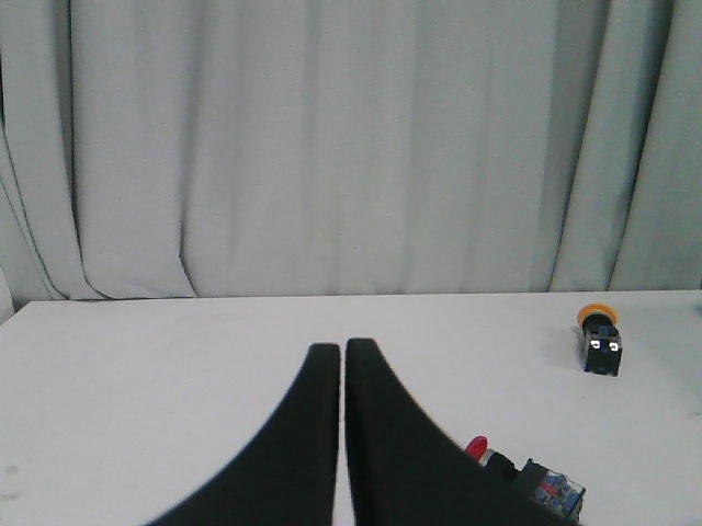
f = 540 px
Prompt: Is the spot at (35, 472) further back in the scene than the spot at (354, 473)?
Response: yes

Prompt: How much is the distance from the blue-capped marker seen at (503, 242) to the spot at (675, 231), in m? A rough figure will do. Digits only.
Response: blue-capped marker not visible

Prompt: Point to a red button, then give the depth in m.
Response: (477, 446), 0.38 metres

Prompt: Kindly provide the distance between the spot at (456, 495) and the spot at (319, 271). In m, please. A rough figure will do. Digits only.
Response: 0.61

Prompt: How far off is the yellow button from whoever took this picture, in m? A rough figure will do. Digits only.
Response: 0.53

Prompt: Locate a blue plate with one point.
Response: not found

